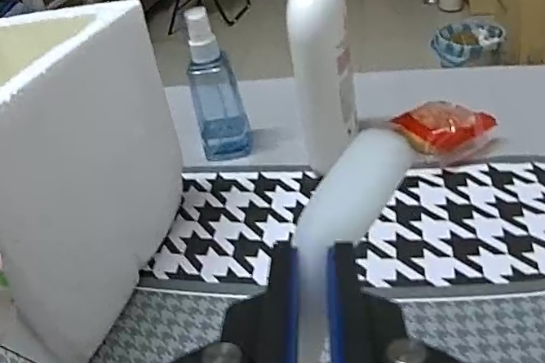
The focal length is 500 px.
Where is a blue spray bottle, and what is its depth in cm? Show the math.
Location: (214, 102)
Edges: (195, 6), (232, 159)
Apparent span = √((232 − 195)² + (159 − 6)²) = 157 px
Physical span ≈ 13.2 cm
Distance from the camera = focal length × physical span / apparent span = 500 × 13.2 / 157 = 42.0 cm
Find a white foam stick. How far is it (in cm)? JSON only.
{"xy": [349, 184], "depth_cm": 13.1}
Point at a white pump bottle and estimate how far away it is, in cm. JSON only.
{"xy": [320, 63], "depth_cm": 33.3}
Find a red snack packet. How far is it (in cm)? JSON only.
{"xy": [445, 125], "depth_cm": 37.9}
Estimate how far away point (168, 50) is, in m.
2.715
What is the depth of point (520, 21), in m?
1.696
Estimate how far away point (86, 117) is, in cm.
25.3
